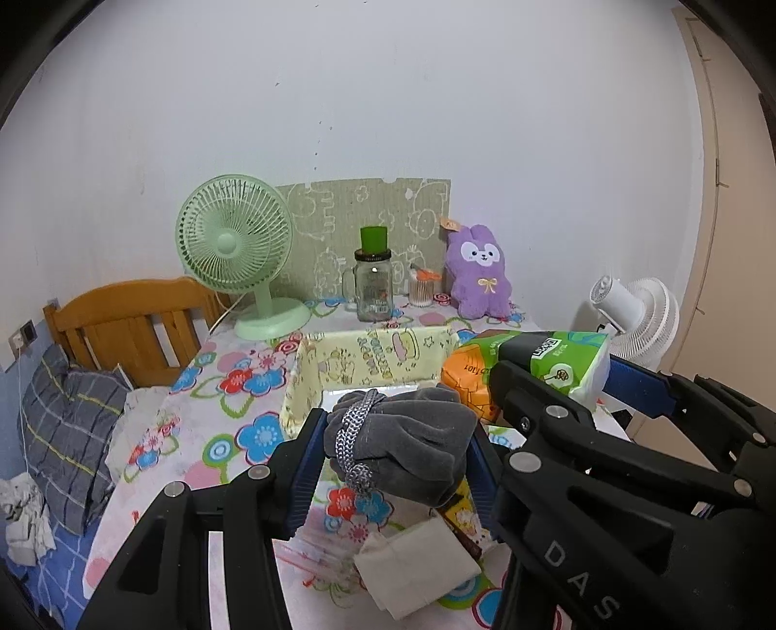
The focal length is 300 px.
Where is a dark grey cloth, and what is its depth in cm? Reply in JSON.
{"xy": [413, 438], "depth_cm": 9.2}
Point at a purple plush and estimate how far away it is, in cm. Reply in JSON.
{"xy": [475, 259], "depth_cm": 60.1}
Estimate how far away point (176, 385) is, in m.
0.427
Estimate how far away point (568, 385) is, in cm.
9.4
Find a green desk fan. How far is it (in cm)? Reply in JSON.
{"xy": [235, 228], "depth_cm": 40.2}
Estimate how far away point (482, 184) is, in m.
0.614
